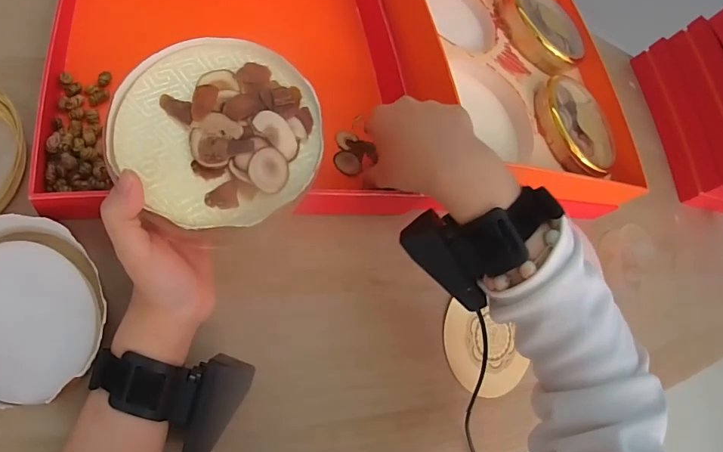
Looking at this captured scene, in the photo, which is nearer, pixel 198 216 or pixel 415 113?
pixel 198 216

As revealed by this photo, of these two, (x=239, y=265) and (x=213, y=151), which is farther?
(x=239, y=265)

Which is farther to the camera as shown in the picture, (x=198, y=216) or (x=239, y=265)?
(x=239, y=265)

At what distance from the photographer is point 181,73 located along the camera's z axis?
23.4 cm

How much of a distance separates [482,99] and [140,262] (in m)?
0.35

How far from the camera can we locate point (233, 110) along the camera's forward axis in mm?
232

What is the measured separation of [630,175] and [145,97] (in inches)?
18.85

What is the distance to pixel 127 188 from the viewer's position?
19.4cm

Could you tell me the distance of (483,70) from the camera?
0.43m

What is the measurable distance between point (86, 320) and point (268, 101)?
0.562ft

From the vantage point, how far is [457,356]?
1.241 feet

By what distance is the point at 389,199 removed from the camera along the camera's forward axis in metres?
0.39

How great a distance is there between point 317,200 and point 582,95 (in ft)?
1.14

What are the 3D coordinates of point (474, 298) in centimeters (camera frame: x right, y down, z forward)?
(7.6, 4.6, 30.1)

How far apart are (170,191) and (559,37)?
480 millimetres

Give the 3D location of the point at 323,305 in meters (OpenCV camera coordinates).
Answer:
(-0.028, 0.058, 0.339)

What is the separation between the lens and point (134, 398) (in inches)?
8.59

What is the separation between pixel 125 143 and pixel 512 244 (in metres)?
0.21

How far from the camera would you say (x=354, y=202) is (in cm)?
37.3

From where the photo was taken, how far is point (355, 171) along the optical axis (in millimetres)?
378

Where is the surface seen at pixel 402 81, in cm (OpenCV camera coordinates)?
(3.8, -12.2, 38.4)
